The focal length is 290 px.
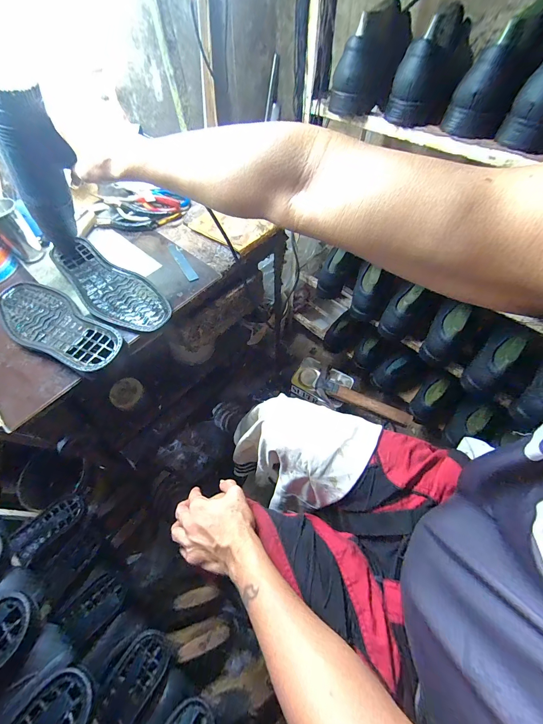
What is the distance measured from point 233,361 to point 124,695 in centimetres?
80.3

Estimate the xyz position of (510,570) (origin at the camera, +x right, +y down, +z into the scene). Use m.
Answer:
(0.193, 0.170, 0.262)

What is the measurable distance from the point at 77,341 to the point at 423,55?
0.659 meters

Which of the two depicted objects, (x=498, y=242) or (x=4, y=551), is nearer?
(x=498, y=242)

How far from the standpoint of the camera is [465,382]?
28.52 inches

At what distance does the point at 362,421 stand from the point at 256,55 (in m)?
1.114

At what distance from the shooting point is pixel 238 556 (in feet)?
1.224

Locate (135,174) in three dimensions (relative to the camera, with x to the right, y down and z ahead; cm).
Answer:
(-16.9, -22.9, 33.1)

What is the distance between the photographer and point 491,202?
18.7 centimetres

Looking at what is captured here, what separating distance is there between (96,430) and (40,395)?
492 mm

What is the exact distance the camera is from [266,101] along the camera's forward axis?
0.960 metres

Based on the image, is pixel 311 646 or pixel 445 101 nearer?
pixel 311 646

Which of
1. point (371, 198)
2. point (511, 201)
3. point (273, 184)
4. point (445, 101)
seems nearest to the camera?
point (511, 201)

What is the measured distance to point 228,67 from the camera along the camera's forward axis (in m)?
0.827

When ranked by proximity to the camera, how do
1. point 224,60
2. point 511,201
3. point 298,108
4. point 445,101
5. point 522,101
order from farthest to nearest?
point 224,60 → point 298,108 → point 445,101 → point 522,101 → point 511,201

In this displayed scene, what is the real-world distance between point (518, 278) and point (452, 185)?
7.4cm

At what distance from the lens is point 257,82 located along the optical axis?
2.951 ft

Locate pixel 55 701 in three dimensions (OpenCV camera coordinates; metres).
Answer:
(-0.288, 0.448, 0.378)

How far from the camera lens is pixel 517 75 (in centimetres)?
39.5

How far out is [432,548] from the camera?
34.9 centimetres

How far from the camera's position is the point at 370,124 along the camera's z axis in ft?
1.690

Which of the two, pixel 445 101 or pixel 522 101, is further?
pixel 445 101

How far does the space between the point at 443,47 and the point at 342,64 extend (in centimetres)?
14.3
